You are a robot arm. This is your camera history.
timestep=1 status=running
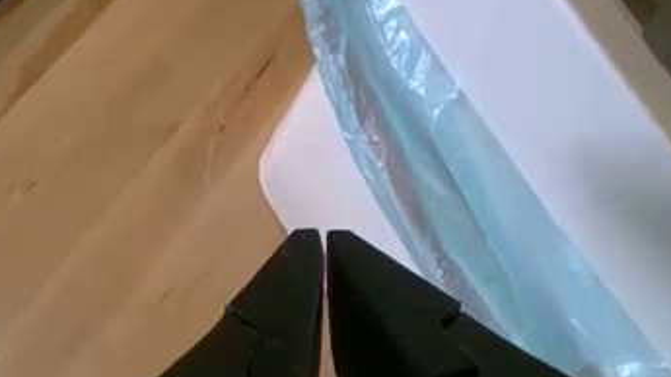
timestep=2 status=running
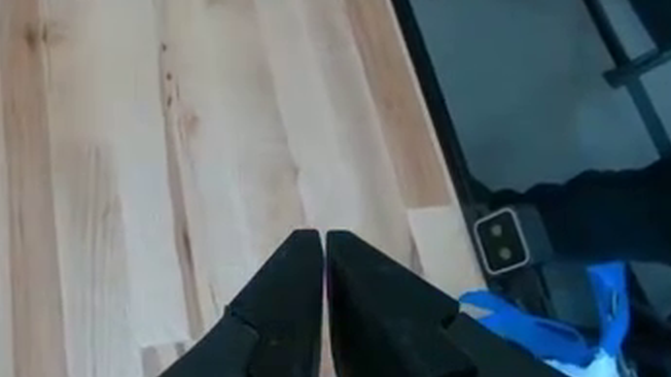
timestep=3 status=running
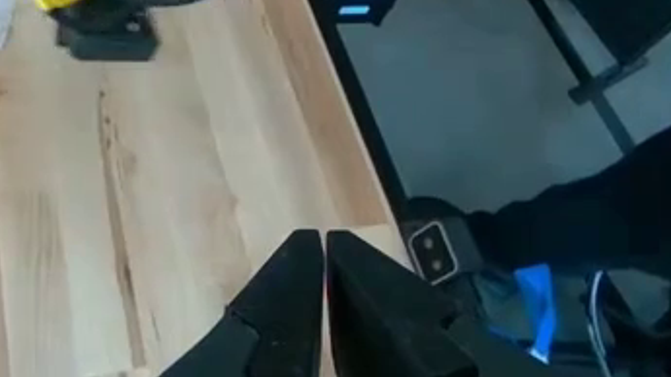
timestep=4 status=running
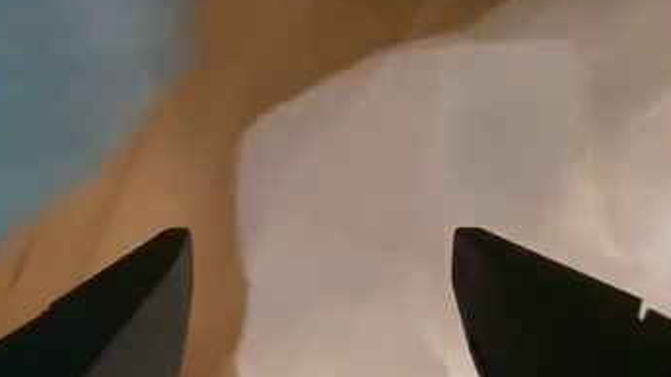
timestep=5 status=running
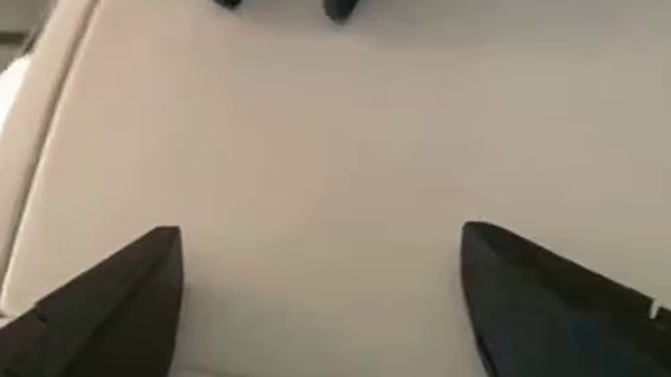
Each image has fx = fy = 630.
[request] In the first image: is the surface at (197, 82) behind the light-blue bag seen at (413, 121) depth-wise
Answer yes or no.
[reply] Yes
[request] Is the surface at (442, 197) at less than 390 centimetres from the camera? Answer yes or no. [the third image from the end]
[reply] Yes
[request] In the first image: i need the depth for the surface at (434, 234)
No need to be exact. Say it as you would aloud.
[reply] Eighteen centimetres
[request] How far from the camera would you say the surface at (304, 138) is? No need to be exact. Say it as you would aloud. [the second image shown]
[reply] Fifty centimetres
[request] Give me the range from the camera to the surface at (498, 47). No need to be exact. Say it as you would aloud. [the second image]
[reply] One hundred eighty-six centimetres
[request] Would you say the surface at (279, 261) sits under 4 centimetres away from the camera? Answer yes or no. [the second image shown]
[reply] No
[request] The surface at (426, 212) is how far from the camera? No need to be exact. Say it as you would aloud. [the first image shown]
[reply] Eighteen centimetres
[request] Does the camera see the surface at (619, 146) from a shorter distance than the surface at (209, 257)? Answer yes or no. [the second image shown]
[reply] No
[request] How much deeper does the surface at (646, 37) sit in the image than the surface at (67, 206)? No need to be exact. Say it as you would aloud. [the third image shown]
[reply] One hundred fifty-nine centimetres
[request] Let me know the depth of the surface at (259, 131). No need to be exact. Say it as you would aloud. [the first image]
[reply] Forty-two centimetres
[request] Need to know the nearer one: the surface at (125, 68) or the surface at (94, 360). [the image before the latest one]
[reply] The surface at (94, 360)
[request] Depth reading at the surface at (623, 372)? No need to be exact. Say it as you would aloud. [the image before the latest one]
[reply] Seven centimetres
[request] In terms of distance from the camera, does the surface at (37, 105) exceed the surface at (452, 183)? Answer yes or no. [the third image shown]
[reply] No
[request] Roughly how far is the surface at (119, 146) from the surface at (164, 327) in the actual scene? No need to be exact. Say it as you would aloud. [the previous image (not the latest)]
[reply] Twelve centimetres
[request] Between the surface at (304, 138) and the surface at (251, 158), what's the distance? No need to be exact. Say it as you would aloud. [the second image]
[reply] Five centimetres
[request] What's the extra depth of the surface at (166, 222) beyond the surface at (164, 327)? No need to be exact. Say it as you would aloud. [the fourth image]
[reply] Twelve centimetres
